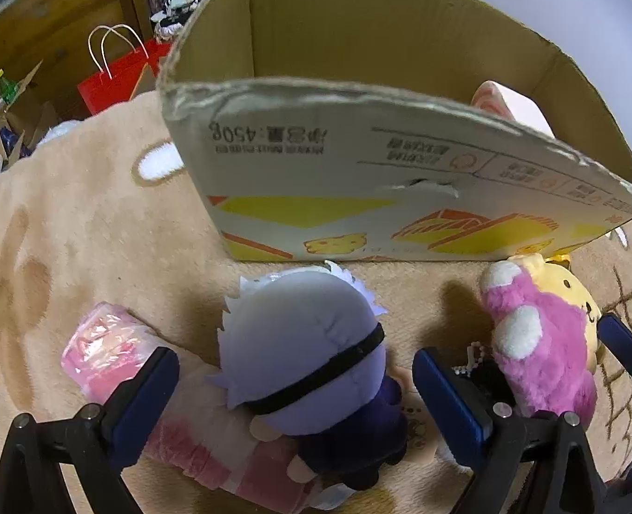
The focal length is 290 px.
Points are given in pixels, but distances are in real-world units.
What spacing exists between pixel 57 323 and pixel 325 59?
9.67 inches

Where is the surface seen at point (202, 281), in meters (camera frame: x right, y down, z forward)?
(-0.060, 0.012, 0.143)

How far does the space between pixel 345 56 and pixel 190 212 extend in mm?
148

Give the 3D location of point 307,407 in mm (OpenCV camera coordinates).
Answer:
(-2, 53, 91)

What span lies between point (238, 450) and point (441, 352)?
11.7 centimetres

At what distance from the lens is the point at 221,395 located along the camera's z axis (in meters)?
0.105

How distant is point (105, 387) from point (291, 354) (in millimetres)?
86

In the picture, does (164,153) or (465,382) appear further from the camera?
(164,153)

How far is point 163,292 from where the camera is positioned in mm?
137

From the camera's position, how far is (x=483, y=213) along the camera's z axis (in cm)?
9.7

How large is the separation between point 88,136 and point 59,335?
0.520 ft

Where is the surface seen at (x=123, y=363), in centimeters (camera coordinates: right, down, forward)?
(-8.3, 4.6, 9.8)

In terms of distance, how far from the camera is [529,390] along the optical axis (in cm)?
7.3

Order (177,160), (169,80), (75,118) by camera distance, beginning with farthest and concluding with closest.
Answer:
(75,118) → (177,160) → (169,80)

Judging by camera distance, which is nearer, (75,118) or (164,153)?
(164,153)

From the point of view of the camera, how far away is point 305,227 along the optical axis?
108mm

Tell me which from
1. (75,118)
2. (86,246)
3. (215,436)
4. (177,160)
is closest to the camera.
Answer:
(215,436)

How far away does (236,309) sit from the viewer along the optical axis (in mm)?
111

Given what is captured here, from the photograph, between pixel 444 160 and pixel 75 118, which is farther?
pixel 75 118

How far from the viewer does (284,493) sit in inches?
3.56

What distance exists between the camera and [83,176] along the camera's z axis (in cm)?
15.2

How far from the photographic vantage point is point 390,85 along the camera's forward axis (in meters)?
0.188
